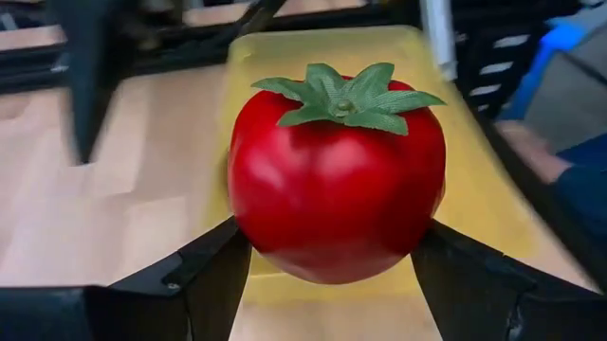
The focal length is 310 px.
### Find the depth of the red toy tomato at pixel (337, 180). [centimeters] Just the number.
7.1

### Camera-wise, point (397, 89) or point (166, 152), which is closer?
point (397, 89)

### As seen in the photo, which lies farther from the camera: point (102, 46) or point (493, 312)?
point (102, 46)

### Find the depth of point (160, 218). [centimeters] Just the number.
25.8

